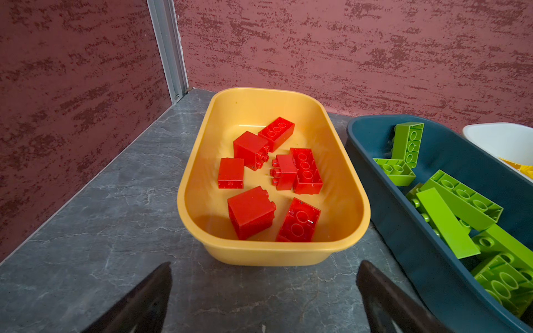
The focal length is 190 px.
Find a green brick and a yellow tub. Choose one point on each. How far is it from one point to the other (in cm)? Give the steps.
Green brick: pixel (408, 131), depth ≈ 26.5 cm
Yellow tub: pixel (243, 109), depth ≈ 31.5 cm
Offset across the image ≈ 24.3 cm
Depth offset = 31.5 − 26.5 = 5.0 cm
Total distance = √(offset across the image² + depth offset²) = √(24.3² + 5.0²) = 24.8 cm
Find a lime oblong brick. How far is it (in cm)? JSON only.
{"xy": [428, 202], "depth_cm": 19.9}
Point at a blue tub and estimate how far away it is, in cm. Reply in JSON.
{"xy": [454, 296], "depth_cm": 13.9}
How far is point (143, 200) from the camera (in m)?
0.220
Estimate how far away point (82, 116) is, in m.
0.265
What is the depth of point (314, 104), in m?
0.289
